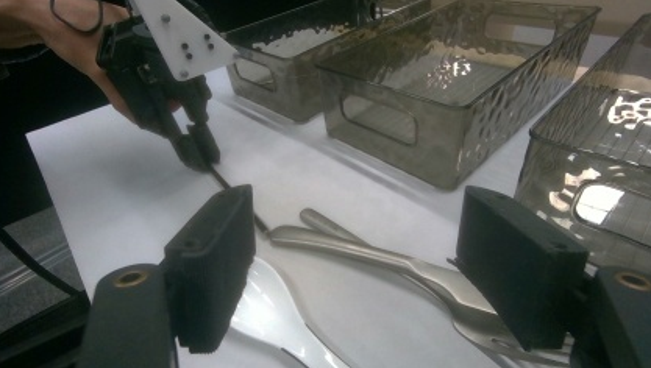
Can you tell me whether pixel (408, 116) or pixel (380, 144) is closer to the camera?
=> pixel (408, 116)
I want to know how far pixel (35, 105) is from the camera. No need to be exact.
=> roughly 99 cm
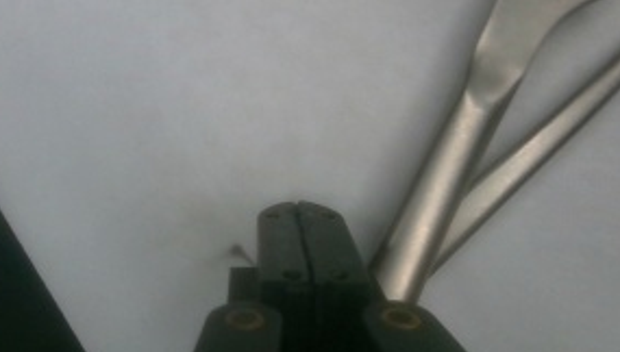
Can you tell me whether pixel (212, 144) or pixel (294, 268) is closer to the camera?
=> pixel (294, 268)
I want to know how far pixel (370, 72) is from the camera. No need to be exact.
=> roughly 11 cm
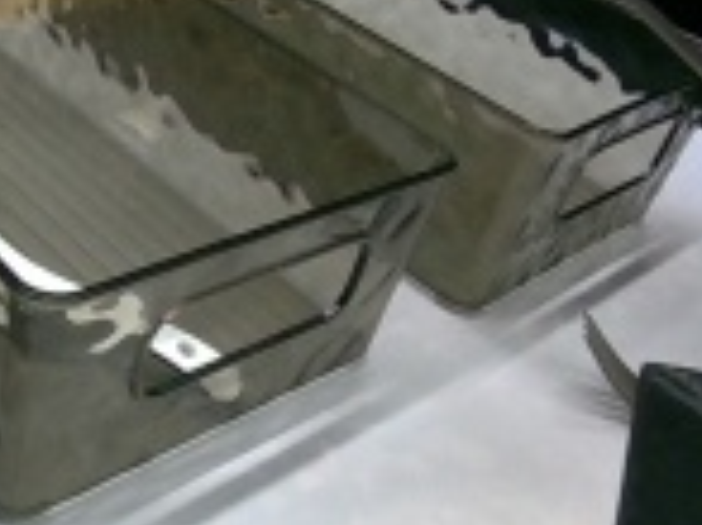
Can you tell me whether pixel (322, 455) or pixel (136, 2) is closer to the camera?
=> pixel (322, 455)
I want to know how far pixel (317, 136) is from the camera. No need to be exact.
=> roughly 35 cm
